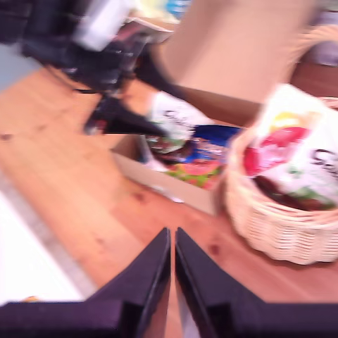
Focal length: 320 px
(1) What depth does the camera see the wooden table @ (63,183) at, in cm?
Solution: Approx. 60.2 cm.
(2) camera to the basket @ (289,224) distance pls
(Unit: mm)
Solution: Approx. 336 mm.
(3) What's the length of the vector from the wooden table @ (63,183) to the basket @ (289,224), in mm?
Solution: Approx. 421 mm.
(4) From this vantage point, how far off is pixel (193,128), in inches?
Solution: Approx. 22.4 in.
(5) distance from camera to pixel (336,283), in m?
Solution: Approx. 0.392 m.
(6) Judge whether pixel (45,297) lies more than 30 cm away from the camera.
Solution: Yes.
